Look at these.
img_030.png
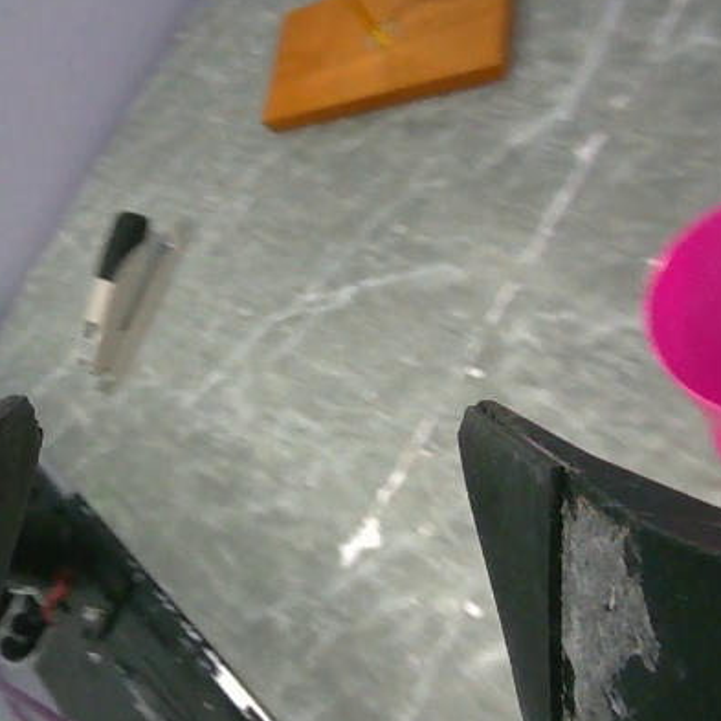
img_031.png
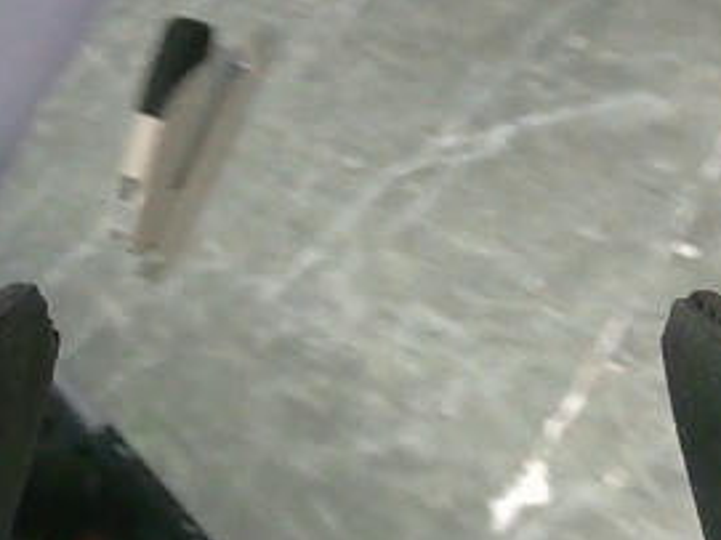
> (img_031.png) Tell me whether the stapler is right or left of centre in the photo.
left
